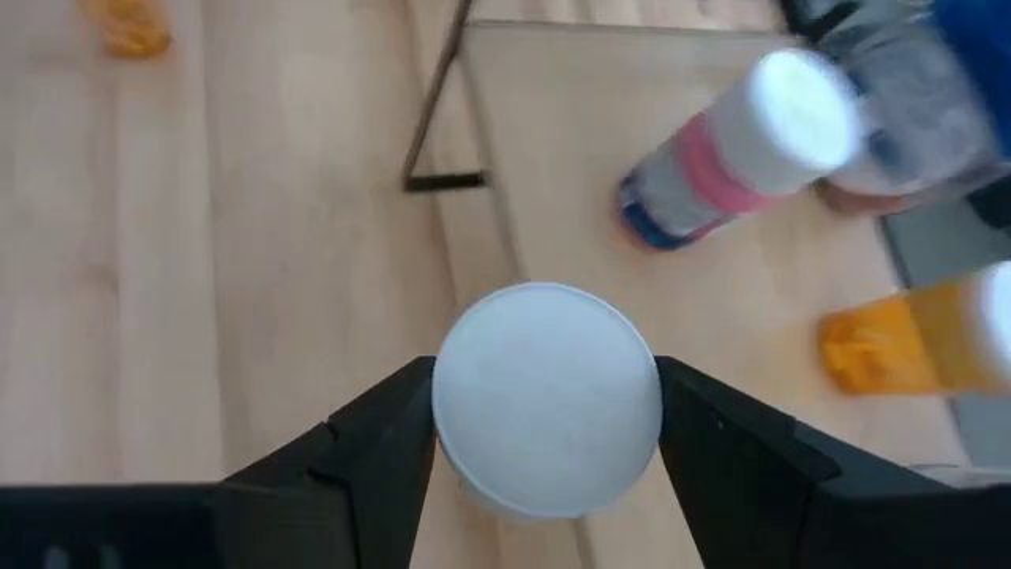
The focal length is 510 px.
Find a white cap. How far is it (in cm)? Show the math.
Pixel: (545, 380)
Edges: (547, 283), (547, 517)
Span in the image = 517 - 283 = 234 px
Actual span ≈ 4.4 cm
Distance = focal length · actual span / span in the image = 510 · 4.4 / 234 = 9.6 cm
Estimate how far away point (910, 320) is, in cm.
19.0
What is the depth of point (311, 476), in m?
0.059
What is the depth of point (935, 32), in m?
0.191
